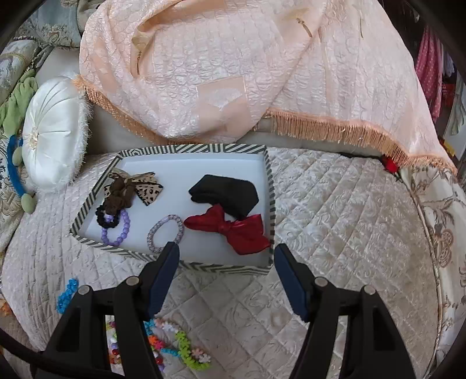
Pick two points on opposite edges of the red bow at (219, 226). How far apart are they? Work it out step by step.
Physical span ≈ 10.5 cm
Edge pixels: (186, 218), (267, 238)
Span in the image = sqrt((267 - 186)^2 + (238 - 218)^2) = 83 px
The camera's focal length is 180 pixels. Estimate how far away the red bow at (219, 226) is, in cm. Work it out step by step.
Depth = focal length * physical span / span in the image = 180 * 10.5 / 83 = 22.8 cm
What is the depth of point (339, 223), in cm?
23.8
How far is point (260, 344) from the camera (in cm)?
14.7
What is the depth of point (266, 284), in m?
0.197
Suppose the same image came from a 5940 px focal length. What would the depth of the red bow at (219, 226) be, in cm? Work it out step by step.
Depth = focal length * physical span / span in the image = 5940 * 10.5 / 83 = 751.4 cm
